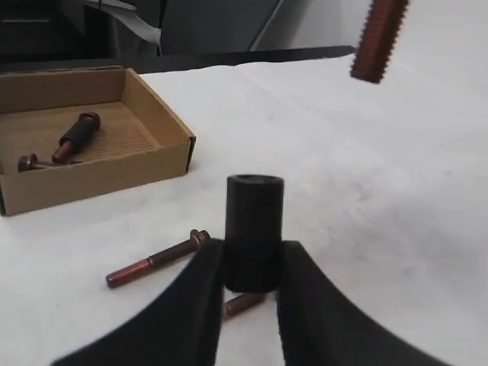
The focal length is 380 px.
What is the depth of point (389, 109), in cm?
59.3
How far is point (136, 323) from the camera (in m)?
0.071
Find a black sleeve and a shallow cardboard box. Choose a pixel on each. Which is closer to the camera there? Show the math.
Black sleeve: at (254, 210), depth ~ 11.1 cm
Shallow cardboard box: at (156, 164), depth ~ 32.4 cm
Compare the depths: 11.1 < 32.4
Closer to the camera: black sleeve
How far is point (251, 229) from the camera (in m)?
0.111
